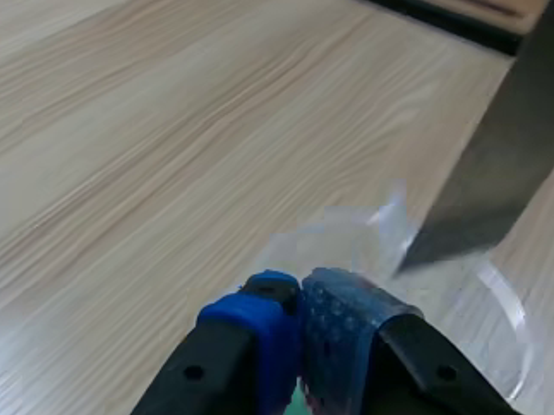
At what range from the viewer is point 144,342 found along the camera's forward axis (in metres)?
0.30

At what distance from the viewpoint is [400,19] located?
616 millimetres

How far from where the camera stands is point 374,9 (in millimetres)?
626

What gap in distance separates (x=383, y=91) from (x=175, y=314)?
27.3cm

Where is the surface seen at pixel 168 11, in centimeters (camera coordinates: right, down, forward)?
(-8.7, -15.6, 55.4)

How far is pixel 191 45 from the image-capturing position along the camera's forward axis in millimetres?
517

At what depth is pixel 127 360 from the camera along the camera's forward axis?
290 millimetres

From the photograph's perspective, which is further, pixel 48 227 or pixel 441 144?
pixel 441 144

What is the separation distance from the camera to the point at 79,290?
12.45 inches

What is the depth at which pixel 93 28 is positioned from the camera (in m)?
0.51

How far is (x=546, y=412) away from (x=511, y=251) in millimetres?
112

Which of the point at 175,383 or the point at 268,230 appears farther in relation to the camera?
the point at 268,230

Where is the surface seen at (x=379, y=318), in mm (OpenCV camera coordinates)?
(16, 17, 103)

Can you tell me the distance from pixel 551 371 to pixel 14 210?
0.28m

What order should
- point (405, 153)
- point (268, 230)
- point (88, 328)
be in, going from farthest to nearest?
1. point (405, 153)
2. point (268, 230)
3. point (88, 328)

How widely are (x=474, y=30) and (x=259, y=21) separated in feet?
0.68

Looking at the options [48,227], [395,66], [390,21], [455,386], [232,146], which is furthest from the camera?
[390,21]

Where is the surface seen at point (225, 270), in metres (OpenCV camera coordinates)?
(-0.027, 0.032, 0.345)

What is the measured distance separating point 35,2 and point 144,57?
0.11 m

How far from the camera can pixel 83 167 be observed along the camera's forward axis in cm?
38.7

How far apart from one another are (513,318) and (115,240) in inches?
7.94

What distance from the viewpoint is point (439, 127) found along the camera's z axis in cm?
49.0
